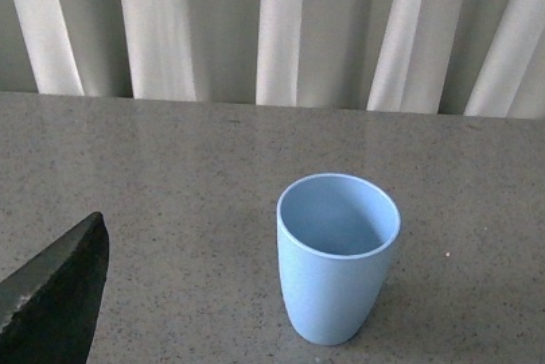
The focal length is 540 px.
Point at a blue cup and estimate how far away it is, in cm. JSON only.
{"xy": [338, 220], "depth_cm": 39.6}
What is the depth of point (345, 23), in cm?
61.6
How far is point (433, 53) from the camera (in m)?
0.61
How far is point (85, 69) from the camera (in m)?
0.65
